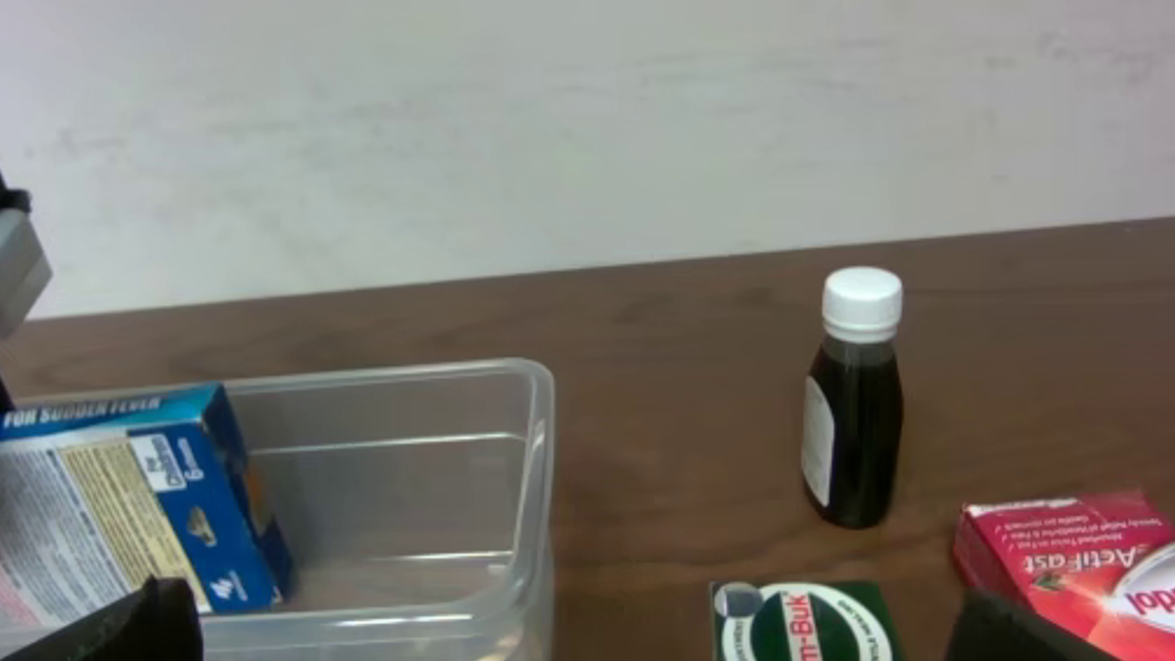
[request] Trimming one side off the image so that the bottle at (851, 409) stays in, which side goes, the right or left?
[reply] left
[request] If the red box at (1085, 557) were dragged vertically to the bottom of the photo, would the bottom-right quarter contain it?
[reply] yes
